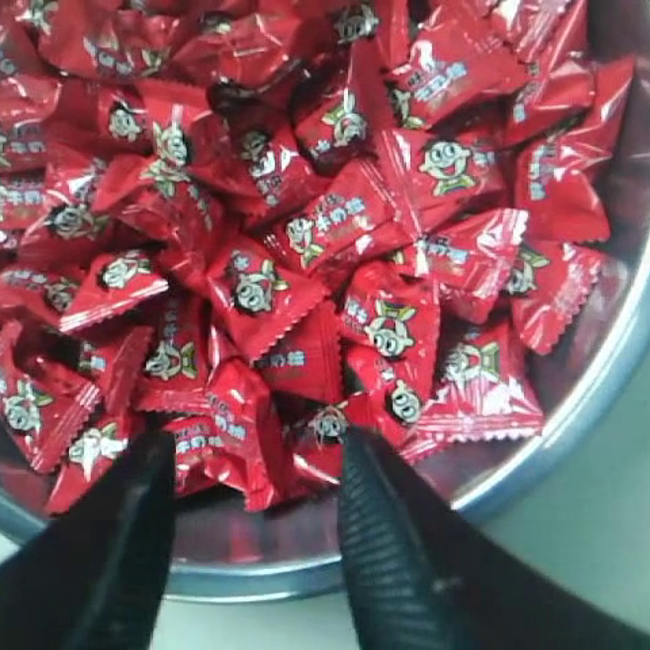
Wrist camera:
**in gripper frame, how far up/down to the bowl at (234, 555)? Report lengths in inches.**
Shift 1.8 inches down.

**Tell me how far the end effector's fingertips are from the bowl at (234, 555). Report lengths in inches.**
Estimated at 2.1 inches.

